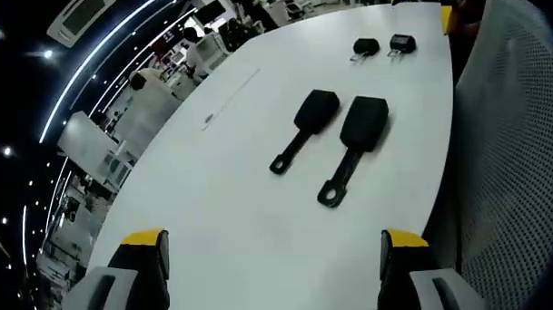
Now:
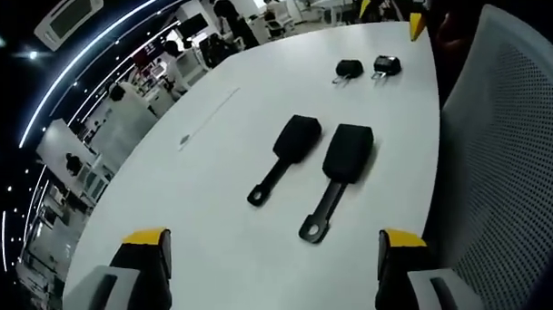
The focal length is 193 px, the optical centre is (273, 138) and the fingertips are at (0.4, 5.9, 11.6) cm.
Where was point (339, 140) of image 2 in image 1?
[355, 112]
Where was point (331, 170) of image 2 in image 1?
[348, 140]
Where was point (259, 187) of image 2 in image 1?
[280, 156]
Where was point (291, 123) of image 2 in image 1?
[311, 97]
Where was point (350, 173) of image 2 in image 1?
[366, 142]
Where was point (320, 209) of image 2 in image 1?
[337, 175]
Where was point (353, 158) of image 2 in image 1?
[369, 128]
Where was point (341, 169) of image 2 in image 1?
[358, 139]
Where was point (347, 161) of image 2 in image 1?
[363, 131]
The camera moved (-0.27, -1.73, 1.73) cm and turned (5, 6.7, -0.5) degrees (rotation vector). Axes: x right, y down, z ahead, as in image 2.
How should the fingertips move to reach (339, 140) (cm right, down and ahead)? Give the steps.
Same point in image 1: (355, 112)
Lens distortion: too large to triangulate
Estimated depth ≈ 23.8 cm
Right of the camera ≈ 8.5 cm
Down from the camera ≈ 0.4 cm
Offset = (right, down, depth) - fingertips = (8.5, 0.4, 23.8) - (0.4, 5.9, 11.6) = (8.1, -5.5, 12.2) cm
Between the fingers? no
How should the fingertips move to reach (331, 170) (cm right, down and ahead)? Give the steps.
Same point in image 1: (348, 140)
Lens distortion: too large to triangulate
Estimated depth ≈ 22.1 cm
Right of the camera ≈ 7.0 cm
Down from the camera ≈ 3.9 cm
Offset = (right, down, depth) - fingertips = (7.0, 3.9, 22.1) - (0.4, 5.9, 11.6) = (6.6, -2.0, 10.5) cm
Between the fingers? no
